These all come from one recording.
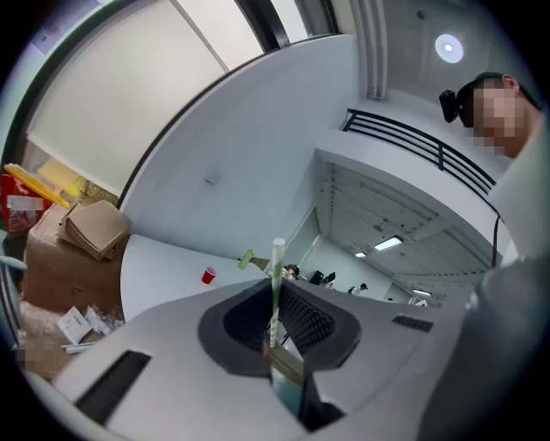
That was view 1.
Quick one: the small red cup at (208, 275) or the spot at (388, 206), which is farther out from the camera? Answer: The spot at (388, 206)
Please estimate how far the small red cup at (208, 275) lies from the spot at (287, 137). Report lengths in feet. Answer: 4.0 feet
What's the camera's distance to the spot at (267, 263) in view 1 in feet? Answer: 7.0 feet
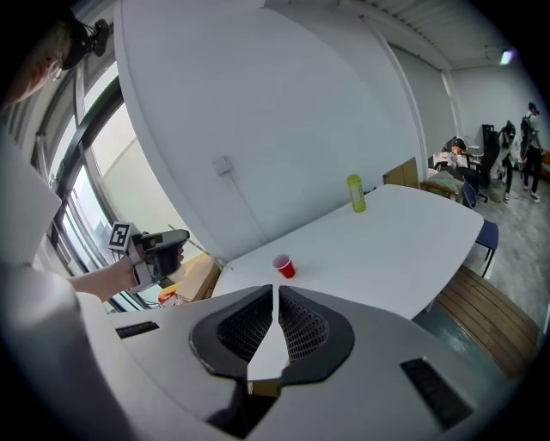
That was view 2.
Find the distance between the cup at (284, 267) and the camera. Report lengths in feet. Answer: 1.4 feet
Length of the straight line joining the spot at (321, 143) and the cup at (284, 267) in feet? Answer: 2.4 feet
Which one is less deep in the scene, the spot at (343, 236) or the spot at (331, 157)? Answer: The spot at (343, 236)
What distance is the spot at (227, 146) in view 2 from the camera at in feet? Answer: 2.0 feet
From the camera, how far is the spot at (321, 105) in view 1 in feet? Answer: 3.8 feet
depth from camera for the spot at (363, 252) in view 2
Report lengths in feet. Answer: 1.3 feet
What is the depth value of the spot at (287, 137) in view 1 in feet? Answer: 3.5 feet
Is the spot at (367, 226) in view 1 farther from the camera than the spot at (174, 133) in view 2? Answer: Yes
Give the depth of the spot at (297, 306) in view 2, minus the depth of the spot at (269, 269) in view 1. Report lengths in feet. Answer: -7.5 feet
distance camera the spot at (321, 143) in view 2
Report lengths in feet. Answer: 2.3 feet
